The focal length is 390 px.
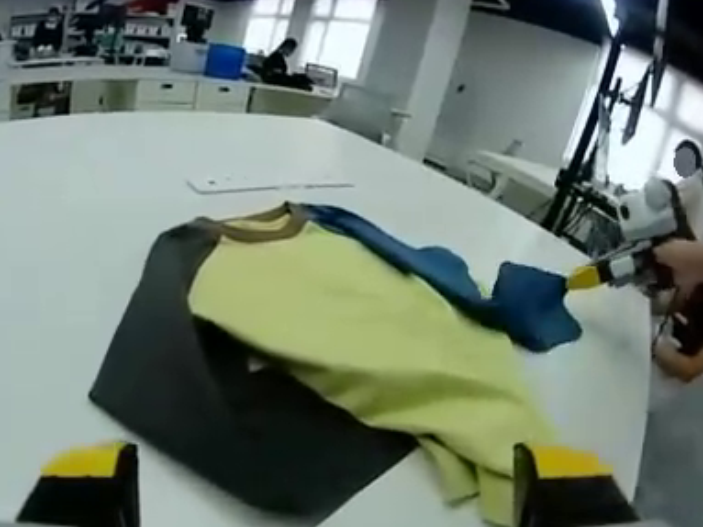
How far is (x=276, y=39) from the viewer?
5.799 meters

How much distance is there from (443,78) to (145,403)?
478.9 cm

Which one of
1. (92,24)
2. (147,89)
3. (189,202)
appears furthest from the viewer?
(92,24)

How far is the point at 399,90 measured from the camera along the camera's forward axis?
13.355 feet

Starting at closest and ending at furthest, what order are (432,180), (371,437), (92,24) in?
1. (371,437)
2. (432,180)
3. (92,24)

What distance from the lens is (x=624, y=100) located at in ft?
4.806

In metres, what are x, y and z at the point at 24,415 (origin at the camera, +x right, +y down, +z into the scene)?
(-0.182, 0.083, 0.146)

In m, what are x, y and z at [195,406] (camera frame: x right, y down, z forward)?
(-0.088, 0.081, 0.196)

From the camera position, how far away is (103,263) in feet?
0.953

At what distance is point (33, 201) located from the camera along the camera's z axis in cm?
34.7

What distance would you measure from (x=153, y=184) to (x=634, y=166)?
185.77 inches

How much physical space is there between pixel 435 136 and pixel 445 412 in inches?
206.40

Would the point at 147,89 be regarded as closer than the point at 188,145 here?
No

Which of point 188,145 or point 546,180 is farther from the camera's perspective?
point 546,180

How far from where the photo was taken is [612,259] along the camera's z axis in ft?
1.319

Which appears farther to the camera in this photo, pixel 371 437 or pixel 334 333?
pixel 334 333

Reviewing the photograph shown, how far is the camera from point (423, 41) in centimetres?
373.0

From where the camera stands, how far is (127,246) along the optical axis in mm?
322

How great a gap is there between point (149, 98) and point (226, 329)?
2270 millimetres

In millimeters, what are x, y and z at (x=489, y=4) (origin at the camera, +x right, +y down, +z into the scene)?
(1840, -3367, 3976)

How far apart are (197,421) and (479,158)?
8.306ft

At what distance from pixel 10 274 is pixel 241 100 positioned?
2456 millimetres

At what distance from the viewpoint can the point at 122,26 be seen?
439.6 cm
